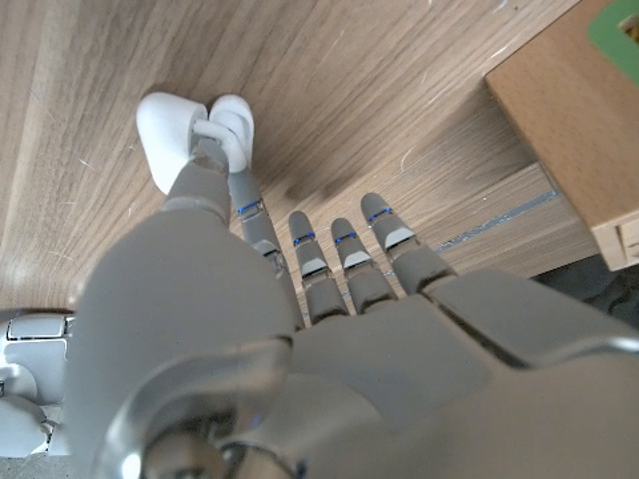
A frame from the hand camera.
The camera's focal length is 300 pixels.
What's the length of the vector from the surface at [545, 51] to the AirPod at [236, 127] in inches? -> 5.9 inches
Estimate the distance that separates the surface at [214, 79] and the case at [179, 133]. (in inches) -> 1.2 inches
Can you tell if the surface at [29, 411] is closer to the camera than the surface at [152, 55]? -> no
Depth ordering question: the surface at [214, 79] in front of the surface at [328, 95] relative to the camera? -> yes
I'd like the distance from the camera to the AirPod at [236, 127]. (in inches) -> 5.4 inches
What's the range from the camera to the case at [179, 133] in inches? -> 4.8 inches
